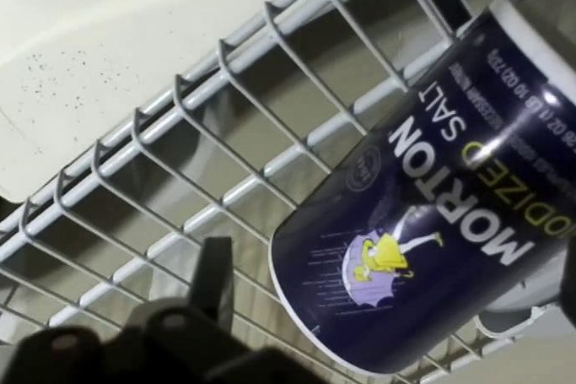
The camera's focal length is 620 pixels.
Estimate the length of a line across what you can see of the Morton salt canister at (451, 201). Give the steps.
Actual size ≈ 7.4 cm
Edge pixels: (379, 124), (523, 278)
Size in the image = √((523 - 379)² + (278 - 124)²) = 211 px
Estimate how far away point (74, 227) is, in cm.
29.1
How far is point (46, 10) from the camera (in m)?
0.473
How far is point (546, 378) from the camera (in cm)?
41.0
